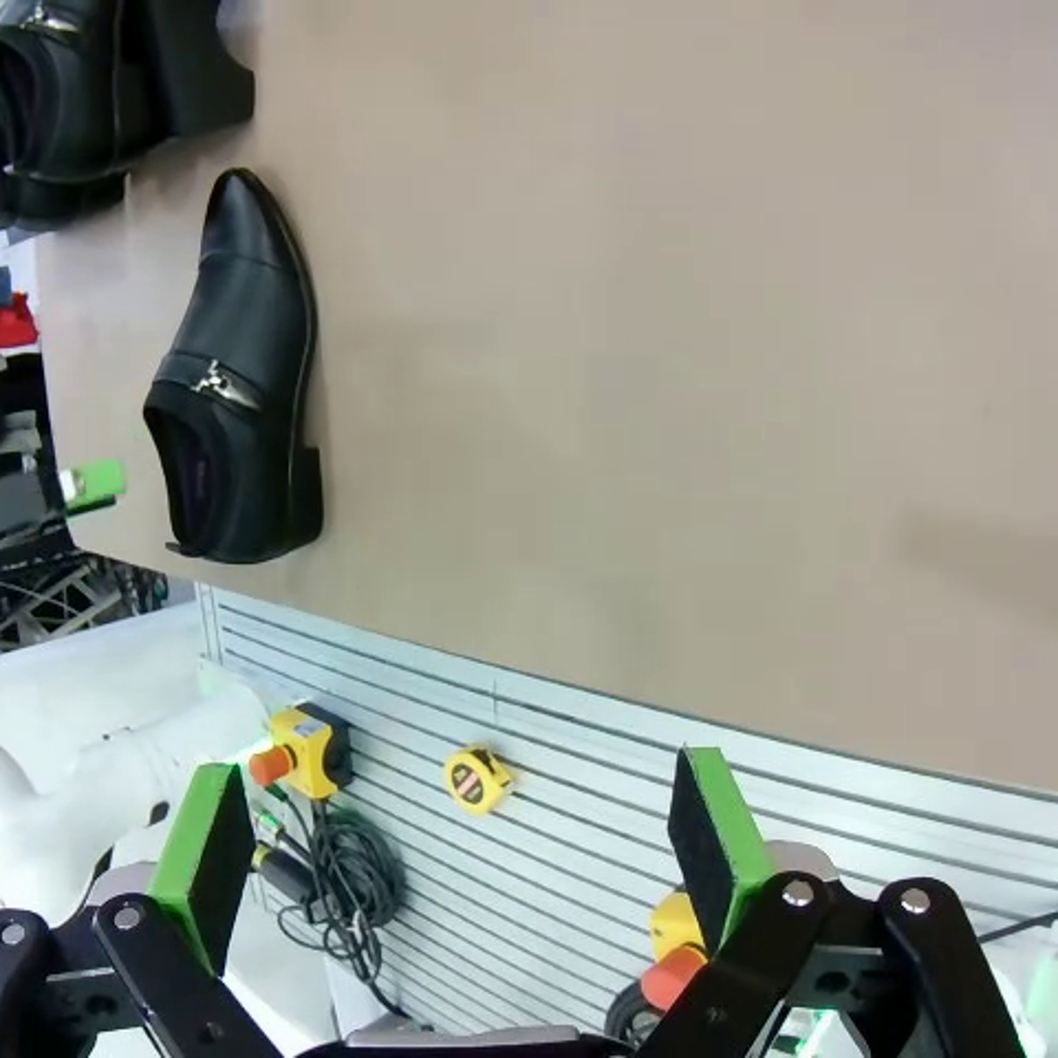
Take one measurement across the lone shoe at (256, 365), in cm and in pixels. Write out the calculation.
Physical size ≈ 10.4 cm
Opposite edges: (157, 369), (312, 363)
Size in pixels = sqrt((312 - 157)^2 + (369 - 363)^2) = 155 px
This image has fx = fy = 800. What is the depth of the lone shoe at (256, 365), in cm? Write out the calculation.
Depth = focal length * physical size / size in pixels = 800 * 10.4 / 155 = 53.7 cm
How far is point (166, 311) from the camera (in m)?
0.661
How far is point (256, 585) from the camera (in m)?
0.643
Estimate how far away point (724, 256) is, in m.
0.317
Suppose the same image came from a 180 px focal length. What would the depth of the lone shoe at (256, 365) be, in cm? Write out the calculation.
Depth = focal length * physical size / size in pixels = 180 * 10.4 / 155 = 12.1 cm
